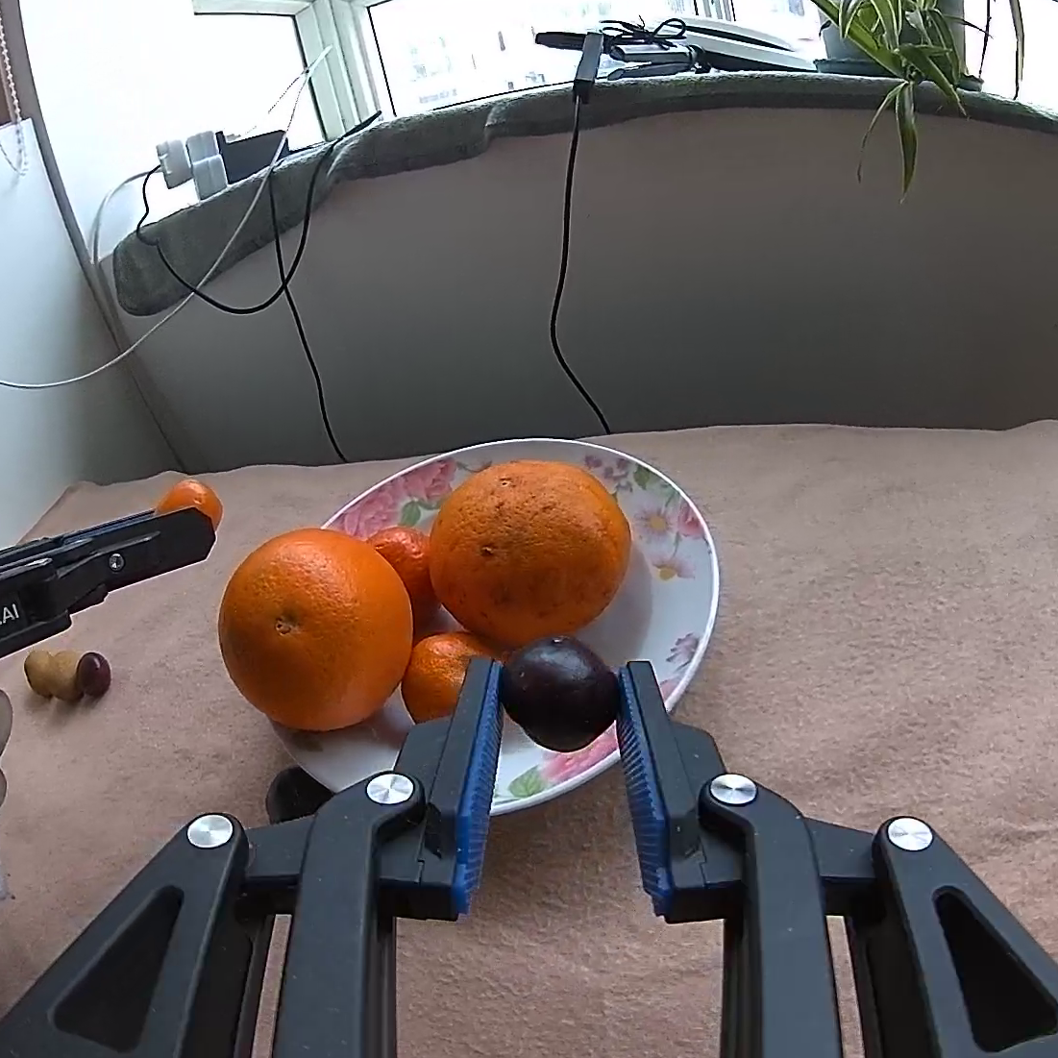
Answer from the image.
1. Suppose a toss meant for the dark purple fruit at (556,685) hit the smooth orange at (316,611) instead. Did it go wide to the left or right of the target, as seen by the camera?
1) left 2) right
1
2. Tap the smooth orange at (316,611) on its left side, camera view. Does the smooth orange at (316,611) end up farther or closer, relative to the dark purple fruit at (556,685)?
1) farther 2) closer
2
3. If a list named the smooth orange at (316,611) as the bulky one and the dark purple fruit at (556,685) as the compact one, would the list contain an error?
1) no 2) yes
1
